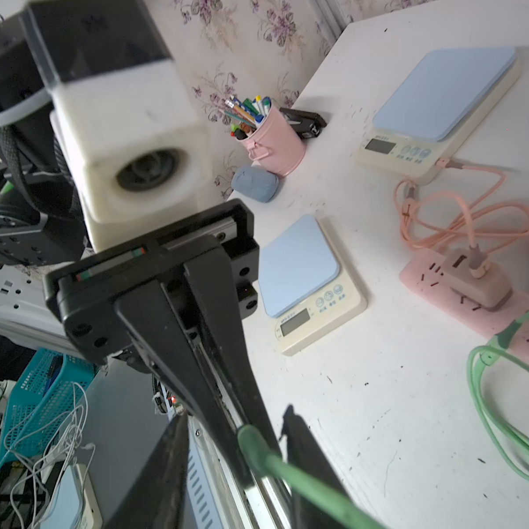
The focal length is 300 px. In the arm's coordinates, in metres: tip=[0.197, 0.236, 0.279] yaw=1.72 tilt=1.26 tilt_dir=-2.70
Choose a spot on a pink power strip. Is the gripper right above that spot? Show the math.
Pink power strip: pixel (419, 274)
Where the gripper would land: (248, 436)
Offset right in the image ≈ 0.047 m
Offset up in the image ≈ 0.176 m
Image right, in the arm's axes = (cos(yaw), sin(yaw)) = (cos(1.72), sin(1.72)) = (-0.149, 0.989)
Image up, in the arm's axes = (-sin(yaw), cos(yaw)) = (-0.989, -0.149)
Move = offset right × image right + offset up × image up = 0.047 × (-0.149, 0.989) + 0.176 × (-0.989, -0.149) = (-0.181, 0.020) m
Goal = tip + move = (0.197, 0.236) + (-0.181, 0.020) = (0.016, 0.256) m
Distance to move = √((-0.181)² + 0.020²) = 0.182 m
Lined up (within 0.02 m)? 0.182 ≥ 0.02, so no
